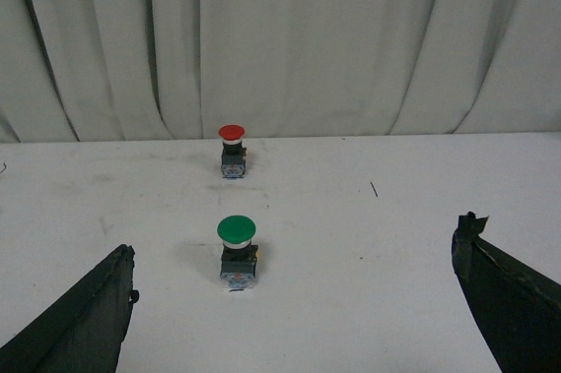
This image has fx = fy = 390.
- how much to nudge the hand left or right for the green button at <236, 229>
Use centimeters. Answer in a sentence.
- I need to move sideways to line up with the green button at <236, 229>, and the move is 1.8 cm left.
- Compute the depth of the green button at <236, 229> in camera coordinates. Use centimeters. Answer in a sentence.
- The estimated depth of the green button at <236, 229> from the camera is 38.0 cm.
